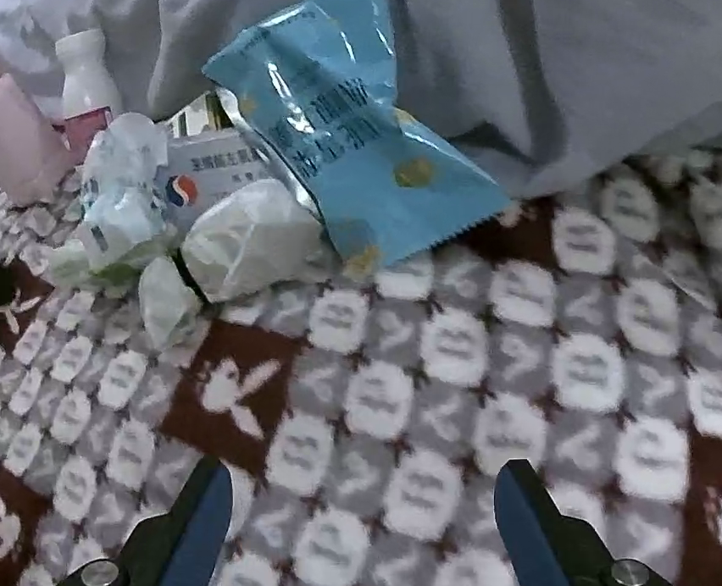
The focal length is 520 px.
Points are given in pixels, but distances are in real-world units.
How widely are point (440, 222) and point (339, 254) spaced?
51mm

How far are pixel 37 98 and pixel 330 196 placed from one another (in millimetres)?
433

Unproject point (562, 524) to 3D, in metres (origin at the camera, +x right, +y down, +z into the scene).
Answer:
(0.037, 0.042, 0.084)

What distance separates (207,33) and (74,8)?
195mm

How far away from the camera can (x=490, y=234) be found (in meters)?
0.205

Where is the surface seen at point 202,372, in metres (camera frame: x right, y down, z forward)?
(-0.067, 0.033, 0.212)

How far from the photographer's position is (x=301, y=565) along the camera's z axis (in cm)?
15.2

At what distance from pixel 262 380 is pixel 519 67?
0.161m

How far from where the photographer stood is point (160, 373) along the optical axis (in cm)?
21.7

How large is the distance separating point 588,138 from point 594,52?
0.033m

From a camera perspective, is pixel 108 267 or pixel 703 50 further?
pixel 108 267

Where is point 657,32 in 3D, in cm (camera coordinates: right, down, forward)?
(9.7, -8.8, 13.7)

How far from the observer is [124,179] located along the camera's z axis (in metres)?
0.214

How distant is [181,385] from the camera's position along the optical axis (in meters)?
0.211

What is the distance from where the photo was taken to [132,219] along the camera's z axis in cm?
20.7

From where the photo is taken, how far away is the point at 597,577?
0.227 feet

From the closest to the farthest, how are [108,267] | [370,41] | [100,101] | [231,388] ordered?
[370,41] → [231,388] → [108,267] → [100,101]

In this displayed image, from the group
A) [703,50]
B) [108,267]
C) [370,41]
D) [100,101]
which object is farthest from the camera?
[100,101]

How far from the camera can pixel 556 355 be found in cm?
17.2

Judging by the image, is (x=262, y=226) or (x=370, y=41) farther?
(x=262, y=226)

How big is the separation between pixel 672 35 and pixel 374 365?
16.0 cm

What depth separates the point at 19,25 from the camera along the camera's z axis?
1.390 feet
